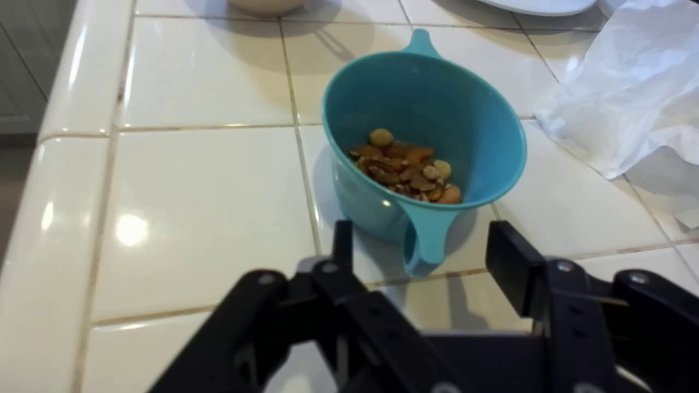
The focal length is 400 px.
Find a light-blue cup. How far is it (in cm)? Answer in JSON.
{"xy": [404, 91], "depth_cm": 22.1}
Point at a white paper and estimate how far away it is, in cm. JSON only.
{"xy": [620, 111], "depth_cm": 28.7}
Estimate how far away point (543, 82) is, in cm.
32.7
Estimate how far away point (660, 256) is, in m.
0.243
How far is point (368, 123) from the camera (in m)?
0.229
